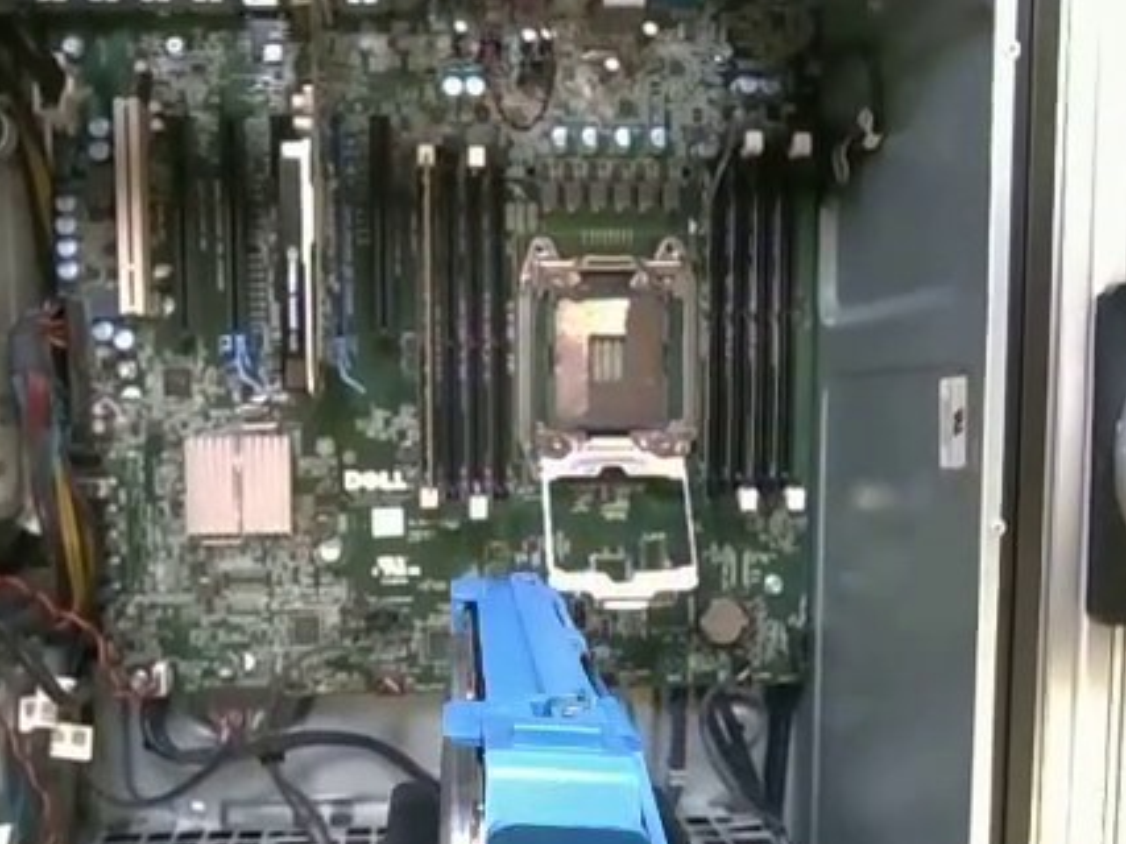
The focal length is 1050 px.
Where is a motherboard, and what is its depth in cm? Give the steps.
Position in the image: (436, 304)
Edge pixels: (74, 348), (812, 323)
Size in pixels = √((812 − 74)² + (348 − 323)²) = 738 px
Actual size ≈ 30.8 cm
Distance from the camera = focal length × actual size / size in pixels = 1050 × 30.8 / 738 = 43.8 cm
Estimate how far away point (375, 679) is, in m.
0.449
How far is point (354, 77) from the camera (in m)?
0.426
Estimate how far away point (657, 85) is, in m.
0.430
